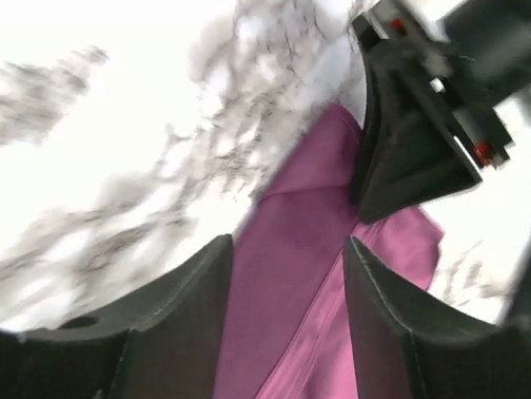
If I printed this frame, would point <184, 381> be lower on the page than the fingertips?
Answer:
yes
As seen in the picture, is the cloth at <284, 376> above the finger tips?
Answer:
no
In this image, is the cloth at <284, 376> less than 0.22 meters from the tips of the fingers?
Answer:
yes
